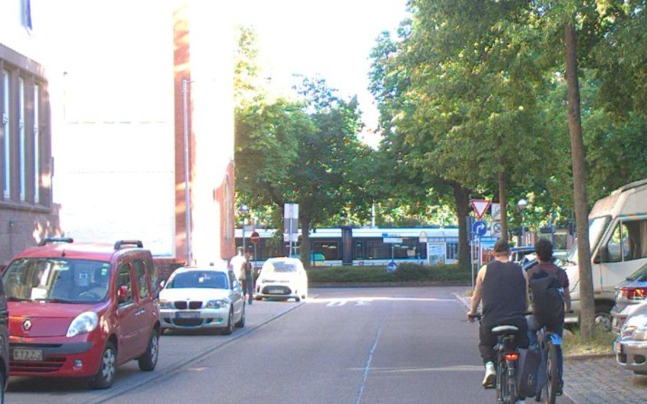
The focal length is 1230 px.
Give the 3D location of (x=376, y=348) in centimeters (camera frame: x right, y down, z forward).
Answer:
(96, 256, 2237)

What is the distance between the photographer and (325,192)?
67.4 meters

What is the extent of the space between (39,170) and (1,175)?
2844 millimetres

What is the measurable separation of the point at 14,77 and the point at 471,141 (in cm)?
1276

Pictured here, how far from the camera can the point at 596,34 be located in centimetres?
2024

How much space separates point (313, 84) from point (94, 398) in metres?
53.4

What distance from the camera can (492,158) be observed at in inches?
1285

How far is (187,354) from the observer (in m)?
22.3

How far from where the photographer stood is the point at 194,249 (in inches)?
1748

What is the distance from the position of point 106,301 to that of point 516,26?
786 cm

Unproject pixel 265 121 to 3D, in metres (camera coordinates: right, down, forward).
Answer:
(-2.58, -3.45, 55.78)

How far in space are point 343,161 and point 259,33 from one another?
11.0m

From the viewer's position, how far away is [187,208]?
44.4 m

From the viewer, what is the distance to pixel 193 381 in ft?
57.4

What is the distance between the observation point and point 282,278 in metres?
44.4

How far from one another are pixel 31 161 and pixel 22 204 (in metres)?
1.20

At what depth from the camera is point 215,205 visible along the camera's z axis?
4930 cm

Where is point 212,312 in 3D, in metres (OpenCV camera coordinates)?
(-2.36, 2.26, 26.61)
